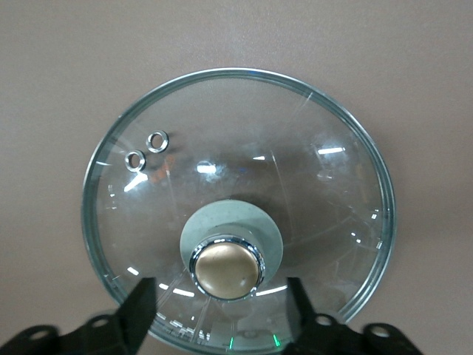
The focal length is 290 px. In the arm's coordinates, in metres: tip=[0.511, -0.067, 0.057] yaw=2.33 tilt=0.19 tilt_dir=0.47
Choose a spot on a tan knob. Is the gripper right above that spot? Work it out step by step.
Tan knob: at (227, 269)
Spot straight below the gripper: (222, 282)
Offset right in the picture ~ 0.003 m
Offset up in the picture ~ 0.008 m
Picture right, in the arm's axes = (cos(yaw), sin(yaw)) = (cos(2.33), sin(2.33)) = (-0.688, 0.725)
Picture up, in the arm's axes = (-sin(yaw), cos(yaw)) = (-0.725, -0.688)
Move = offset right * picture right + offset up * picture up = 0.003 * (-0.688, 0.725) + 0.008 * (-0.725, -0.688) = (-0.008, -0.003) m
Target = tip + move = (0.511, -0.067) + (-0.008, -0.003) = (0.503, -0.070) m
Length of the move = sqrt((-0.008)**2 + (-0.003)**2) = 0.009 m
Lined up (within 0.02 m)? 0.009 < 0.02, so yes
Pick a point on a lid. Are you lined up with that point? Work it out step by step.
Lid: at (252, 142)
Spot straight below the gripper: (222, 282)
Offset right in the picture ~ 0.019 m
Offset up in the picture ~ 0.075 m
Picture right, in the arm's axes = (cos(yaw), sin(yaw)) = (cos(2.33), sin(2.33)) = (-0.688, 0.725)
Picture up, in the arm's axes = (-sin(yaw), cos(yaw)) = (-0.725, -0.688)
Move = offset right * picture right + offset up * picture up = 0.019 * (-0.688, 0.725) + 0.075 * (-0.725, -0.688) = (-0.067, -0.038) m
Target = tip + move = (0.511, -0.067) + (-0.067, -0.038) = (0.444, -0.105) m
Length of the move = sqrt((-0.067)**2 + (-0.038)**2) = 0.077 m
Lined up (within 0.02 m)? 0.077 >= 0.02, so no
